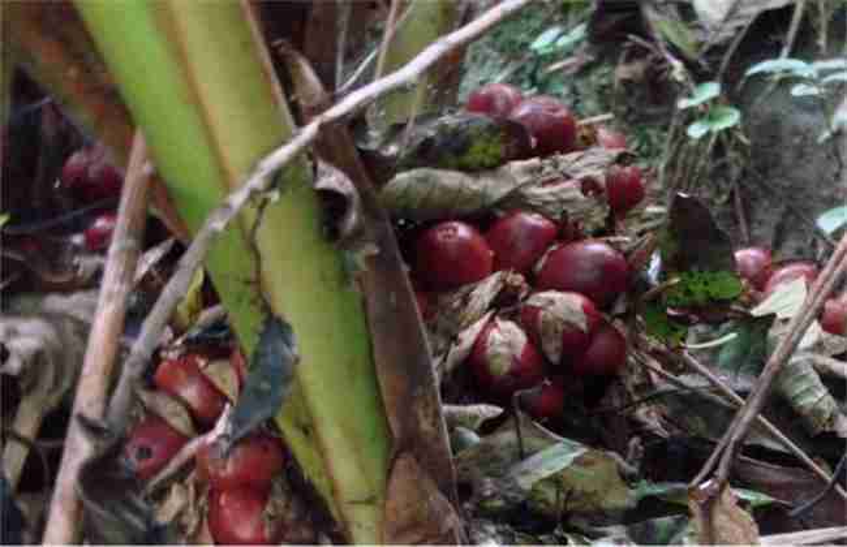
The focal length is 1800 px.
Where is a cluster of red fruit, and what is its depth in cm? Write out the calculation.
Location: (211, 465)
Edges: (158, 366), (269, 543)
Apparent size = √((269 − 158)² + (543 − 366)²) = 209 px
Physical size ≈ 6.2 cm
Distance = focal length × physical size / apparent size = 1800 × 6.2 / 209 = 53.4 cm
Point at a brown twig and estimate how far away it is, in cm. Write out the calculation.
Location: (102, 347)
Edges: (55, 542), (141, 136)
Apparent size = √((141 − 55)² + (542 − 136)²) = 415 px
Physical size ≈ 10.7 cm
Distance = focal length × physical size / apparent size = 1800 × 10.7 / 415 = 46.4 cm
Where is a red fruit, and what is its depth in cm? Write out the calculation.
Location: (584, 271)
Edges: (538, 266), (628, 275)
Apparent size = √((628 − 538)² + (275 − 266)²) = 90 px
Physical size ≈ 3.2 cm
Distance = focal length × physical size / apparent size = 1800 × 3.2 / 90 = 64.0 cm
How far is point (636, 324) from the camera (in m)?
0.64
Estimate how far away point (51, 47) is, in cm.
50.4
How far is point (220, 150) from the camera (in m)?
0.49
